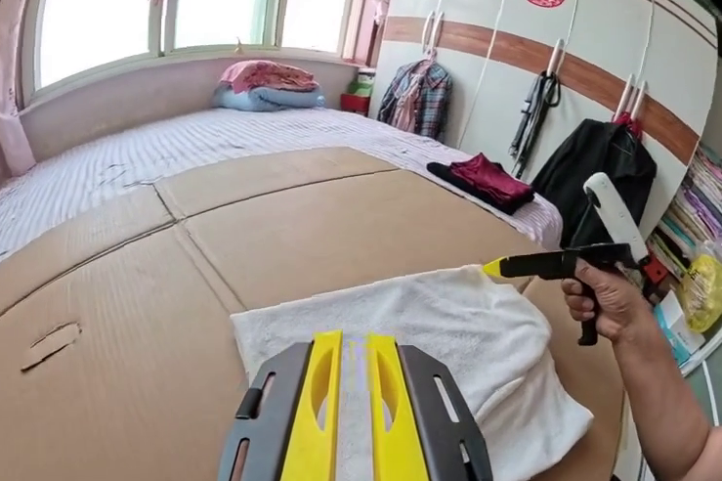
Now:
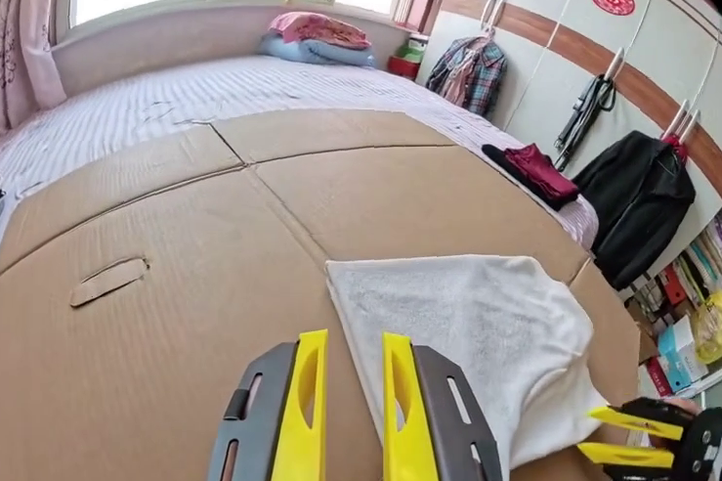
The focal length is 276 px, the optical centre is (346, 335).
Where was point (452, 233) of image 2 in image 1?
[383, 257]
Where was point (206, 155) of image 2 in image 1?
[143, 216]
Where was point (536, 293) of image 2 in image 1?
[479, 303]
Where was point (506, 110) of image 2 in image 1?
[458, 128]
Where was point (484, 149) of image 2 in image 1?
[428, 167]
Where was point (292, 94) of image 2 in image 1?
[238, 144]
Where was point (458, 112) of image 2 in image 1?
[405, 137]
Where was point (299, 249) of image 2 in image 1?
[214, 299]
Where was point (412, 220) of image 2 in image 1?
[338, 251]
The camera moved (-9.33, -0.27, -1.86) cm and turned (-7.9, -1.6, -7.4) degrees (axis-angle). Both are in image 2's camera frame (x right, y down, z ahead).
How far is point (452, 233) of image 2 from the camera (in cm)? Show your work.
Same point in image 1: (383, 257)
Lens distortion: too large to triangulate
Depth ≈ 45.6 cm
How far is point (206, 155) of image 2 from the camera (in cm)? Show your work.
Same point in image 1: (143, 216)
Lens distortion: too large to triangulate
Depth ≈ 44.5 cm
